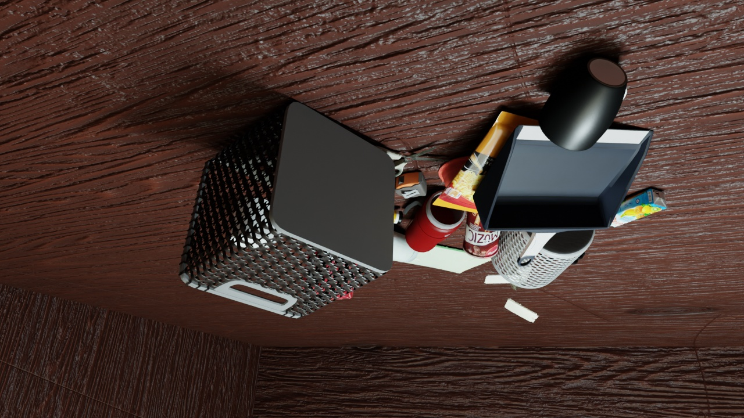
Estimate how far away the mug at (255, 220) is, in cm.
119.1
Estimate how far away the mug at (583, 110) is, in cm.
68.3
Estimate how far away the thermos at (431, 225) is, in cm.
111.8
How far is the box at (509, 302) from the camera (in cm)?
128.1
